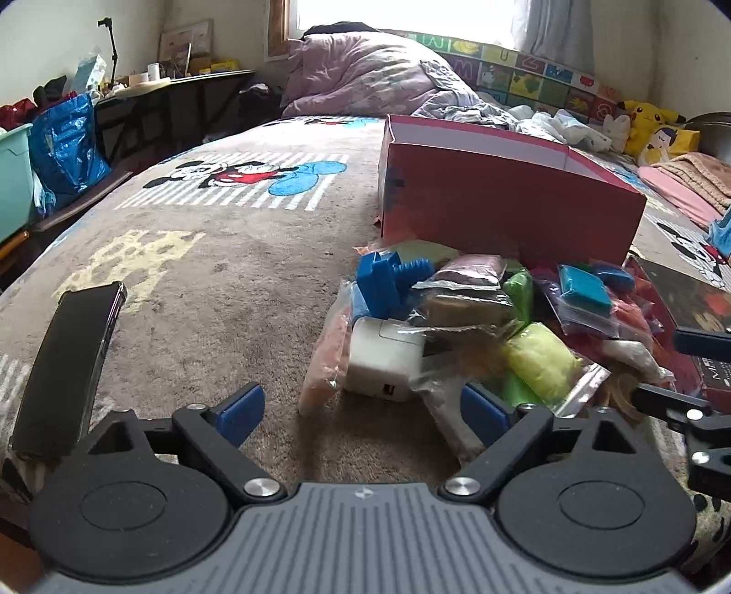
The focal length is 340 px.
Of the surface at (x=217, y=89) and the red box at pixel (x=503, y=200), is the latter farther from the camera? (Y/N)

N

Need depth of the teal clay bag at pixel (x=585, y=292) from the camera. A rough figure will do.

around 8 inches

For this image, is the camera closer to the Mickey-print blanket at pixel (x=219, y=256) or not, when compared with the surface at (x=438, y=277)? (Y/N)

N

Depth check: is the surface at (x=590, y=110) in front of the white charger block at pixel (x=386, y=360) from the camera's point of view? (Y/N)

N

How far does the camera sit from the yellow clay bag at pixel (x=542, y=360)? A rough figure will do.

around 7 inches

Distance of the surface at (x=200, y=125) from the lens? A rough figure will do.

around 65 inches

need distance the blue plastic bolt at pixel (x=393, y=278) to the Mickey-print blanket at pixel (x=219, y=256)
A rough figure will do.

around 7 inches

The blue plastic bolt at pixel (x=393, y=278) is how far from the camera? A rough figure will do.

around 8 inches

